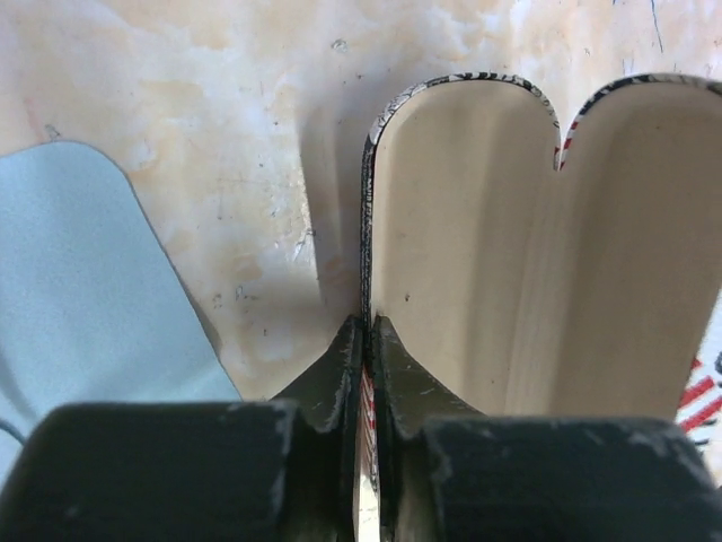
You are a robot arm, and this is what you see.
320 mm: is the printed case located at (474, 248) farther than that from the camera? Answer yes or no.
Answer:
no
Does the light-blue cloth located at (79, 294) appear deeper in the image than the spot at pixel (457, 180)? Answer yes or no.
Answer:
no
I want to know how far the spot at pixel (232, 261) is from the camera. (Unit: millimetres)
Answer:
Depth: 129 mm.
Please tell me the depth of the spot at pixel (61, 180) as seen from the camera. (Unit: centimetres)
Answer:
Approximately 10.5 cm.
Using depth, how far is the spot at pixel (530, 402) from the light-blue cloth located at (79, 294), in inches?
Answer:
It's about 6.2 in.
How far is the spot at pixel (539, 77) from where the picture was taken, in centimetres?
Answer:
It's roughly 16.4 cm from the lens.
